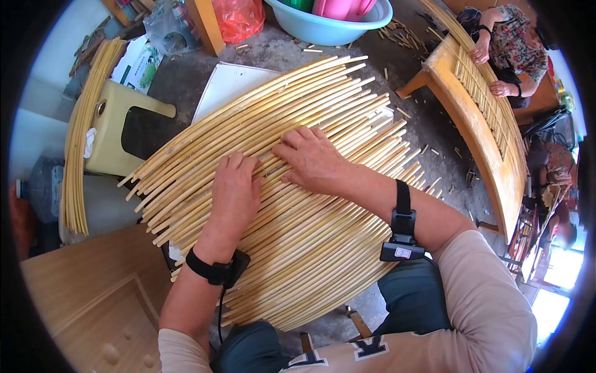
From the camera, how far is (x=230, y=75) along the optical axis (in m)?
0.329

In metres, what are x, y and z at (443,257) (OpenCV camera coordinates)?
(0.207, 0.105, 0.201)

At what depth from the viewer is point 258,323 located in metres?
0.333

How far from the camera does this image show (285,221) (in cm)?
33.2

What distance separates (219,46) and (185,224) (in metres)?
0.592

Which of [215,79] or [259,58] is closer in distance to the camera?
[215,79]

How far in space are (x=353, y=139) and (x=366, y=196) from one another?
14.2 centimetres

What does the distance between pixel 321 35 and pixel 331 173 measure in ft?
1.704

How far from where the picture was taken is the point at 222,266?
0.242 m

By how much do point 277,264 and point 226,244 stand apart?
0.132 meters

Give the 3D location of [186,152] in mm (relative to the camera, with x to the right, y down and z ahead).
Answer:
(-212, -60, 309)

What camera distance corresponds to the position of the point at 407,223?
0.228 m

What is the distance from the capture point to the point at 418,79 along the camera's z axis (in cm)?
47.4

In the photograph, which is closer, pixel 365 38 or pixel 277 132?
pixel 277 132

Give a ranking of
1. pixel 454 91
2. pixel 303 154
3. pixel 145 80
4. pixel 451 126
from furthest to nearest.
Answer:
pixel 451 126, pixel 145 80, pixel 454 91, pixel 303 154

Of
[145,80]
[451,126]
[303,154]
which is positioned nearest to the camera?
[303,154]

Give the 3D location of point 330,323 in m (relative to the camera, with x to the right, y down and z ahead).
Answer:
(0.123, 0.550, 0.597)

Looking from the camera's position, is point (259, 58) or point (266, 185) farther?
point (259, 58)

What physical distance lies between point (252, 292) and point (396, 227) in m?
0.293

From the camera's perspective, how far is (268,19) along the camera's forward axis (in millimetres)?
574

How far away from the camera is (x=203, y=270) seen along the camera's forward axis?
220 mm

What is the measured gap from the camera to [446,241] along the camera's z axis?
21.1 centimetres

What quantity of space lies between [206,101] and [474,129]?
754 mm
